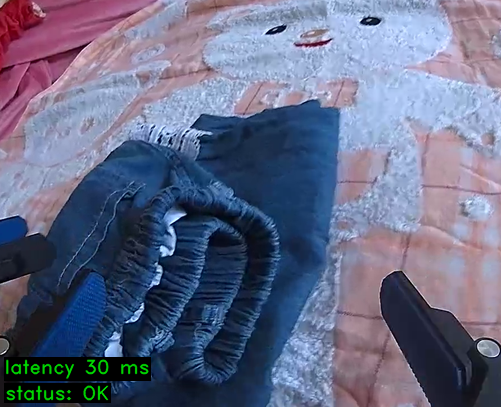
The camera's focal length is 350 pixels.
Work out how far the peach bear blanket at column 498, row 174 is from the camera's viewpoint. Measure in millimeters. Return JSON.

{"estimate_mm": 169}

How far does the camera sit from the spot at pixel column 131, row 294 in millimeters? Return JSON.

{"estimate_mm": 141}

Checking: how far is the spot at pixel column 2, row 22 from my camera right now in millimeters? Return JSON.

{"estimate_mm": 494}

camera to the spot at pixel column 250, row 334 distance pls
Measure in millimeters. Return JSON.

{"estimate_mm": 154}

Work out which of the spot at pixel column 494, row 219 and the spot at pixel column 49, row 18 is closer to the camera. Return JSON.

{"estimate": "spot at pixel column 494, row 219"}

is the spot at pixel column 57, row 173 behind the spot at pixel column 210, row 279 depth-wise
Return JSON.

{"estimate": true}

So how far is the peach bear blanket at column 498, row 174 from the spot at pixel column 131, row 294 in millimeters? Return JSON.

{"estimate_mm": 211}

